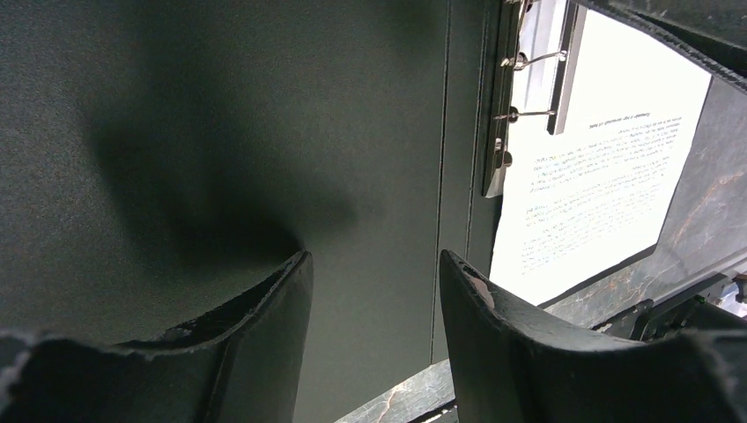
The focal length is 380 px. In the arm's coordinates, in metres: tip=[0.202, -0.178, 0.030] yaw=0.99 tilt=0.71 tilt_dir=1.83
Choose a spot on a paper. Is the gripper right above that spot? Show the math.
Paper: pixel (592, 176)
Where the gripper would land: (351, 240)
Offset right in the image: about 0.173 m
Offset up in the image: about 0.004 m
Image right, in the arm's axes = (cos(yaw), sin(yaw)) = (cos(0.99), sin(0.99)) = (0.549, 0.836)
Image up, in the arm's axes = (-sin(yaw), cos(yaw)) = (-0.836, 0.549)
Move = offset right * image right + offset up * image up = 0.173 * (0.549, 0.836) + 0.004 * (-0.836, 0.549) = (0.092, 0.147) m
Goal = tip + move = (0.202, -0.178) + (0.092, 0.147) = (0.294, -0.031) m
Length of the move = sqrt(0.092^2 + 0.147^2) = 0.173 m
Lined up (within 0.02 m)? 0.173 >= 0.02, so no
